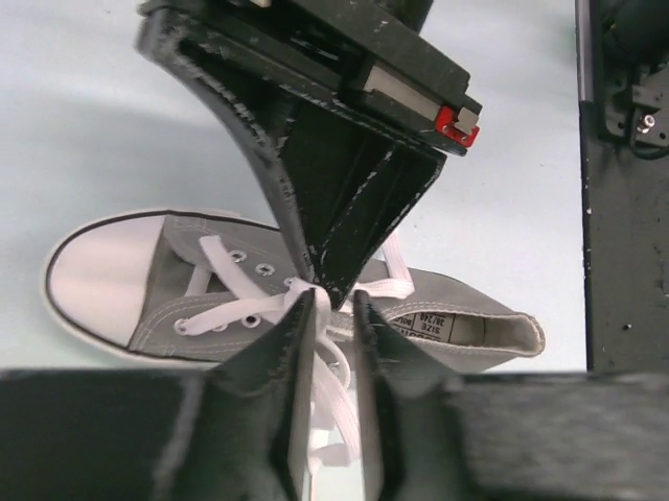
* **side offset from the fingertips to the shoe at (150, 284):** 9.1 cm left
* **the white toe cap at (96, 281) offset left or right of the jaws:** 11.7 cm left
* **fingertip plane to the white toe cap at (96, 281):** 3.5 cm
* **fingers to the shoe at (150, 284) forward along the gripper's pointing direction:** 3.5 cm
